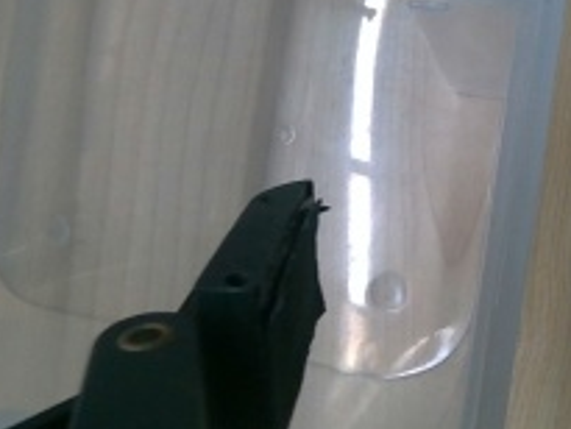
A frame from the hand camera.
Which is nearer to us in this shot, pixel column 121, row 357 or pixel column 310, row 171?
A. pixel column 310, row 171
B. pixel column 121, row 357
B
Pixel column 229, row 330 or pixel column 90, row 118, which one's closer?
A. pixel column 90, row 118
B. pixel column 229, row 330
B
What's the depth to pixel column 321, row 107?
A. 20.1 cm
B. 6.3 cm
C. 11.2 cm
A
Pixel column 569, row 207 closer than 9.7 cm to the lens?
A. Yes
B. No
B
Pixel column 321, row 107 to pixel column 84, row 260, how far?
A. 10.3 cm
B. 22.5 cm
A
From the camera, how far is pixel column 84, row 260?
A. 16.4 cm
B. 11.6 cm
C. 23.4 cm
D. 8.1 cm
C
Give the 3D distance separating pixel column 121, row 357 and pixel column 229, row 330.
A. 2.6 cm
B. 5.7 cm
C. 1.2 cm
C
